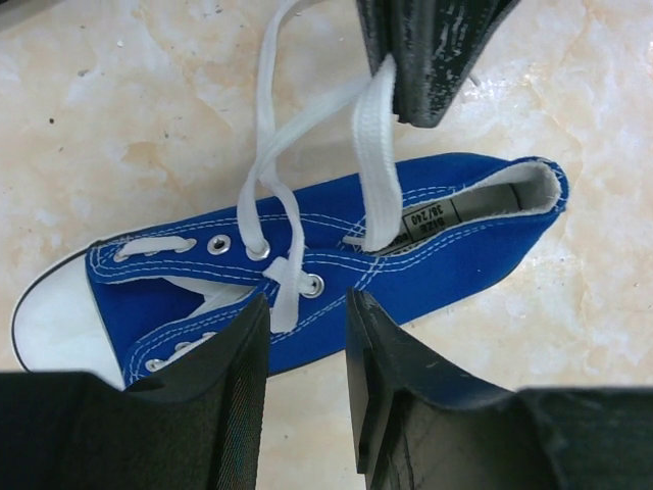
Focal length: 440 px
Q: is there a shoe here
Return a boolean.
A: true
